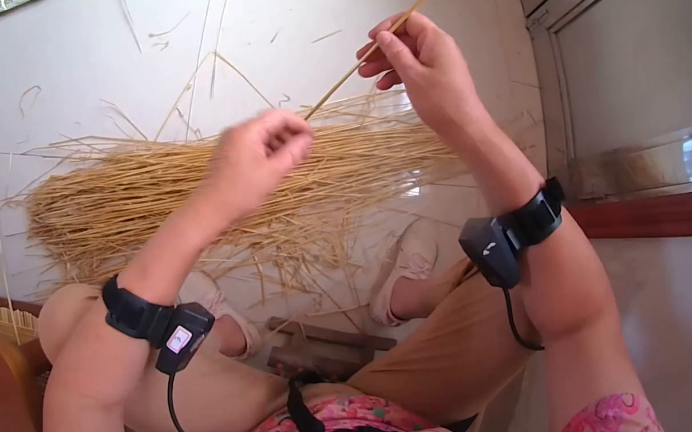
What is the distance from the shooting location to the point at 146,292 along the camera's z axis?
0.251 metres

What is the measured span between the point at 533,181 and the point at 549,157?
0.688 m

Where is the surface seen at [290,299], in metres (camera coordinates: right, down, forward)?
(-0.110, 0.175, 0.715)

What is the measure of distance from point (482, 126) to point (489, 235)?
0.283 feet

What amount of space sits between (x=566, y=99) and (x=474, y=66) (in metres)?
0.268

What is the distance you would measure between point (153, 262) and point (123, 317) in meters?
0.055

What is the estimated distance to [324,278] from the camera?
0.727 metres

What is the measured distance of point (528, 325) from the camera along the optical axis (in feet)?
1.083

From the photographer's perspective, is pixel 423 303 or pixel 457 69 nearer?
pixel 457 69

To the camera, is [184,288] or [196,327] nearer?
[196,327]

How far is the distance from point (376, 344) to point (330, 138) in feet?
1.435

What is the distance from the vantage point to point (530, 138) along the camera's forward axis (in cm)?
81.6

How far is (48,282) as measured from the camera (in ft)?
1.975

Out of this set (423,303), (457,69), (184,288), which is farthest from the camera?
(184,288)

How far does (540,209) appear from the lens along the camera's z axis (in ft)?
0.859

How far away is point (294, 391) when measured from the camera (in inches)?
16.03

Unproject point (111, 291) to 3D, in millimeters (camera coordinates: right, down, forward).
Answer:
(-192, 70, 244)

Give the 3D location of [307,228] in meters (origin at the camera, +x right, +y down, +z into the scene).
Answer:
(-0.078, 0.026, 0.715)

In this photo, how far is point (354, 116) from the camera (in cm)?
73.3

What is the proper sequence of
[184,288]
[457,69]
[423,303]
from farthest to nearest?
[184,288] → [423,303] → [457,69]

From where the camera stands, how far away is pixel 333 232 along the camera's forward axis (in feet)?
2.335

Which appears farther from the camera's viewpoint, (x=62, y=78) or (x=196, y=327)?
(x=62, y=78)

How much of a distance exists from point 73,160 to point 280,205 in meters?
0.497
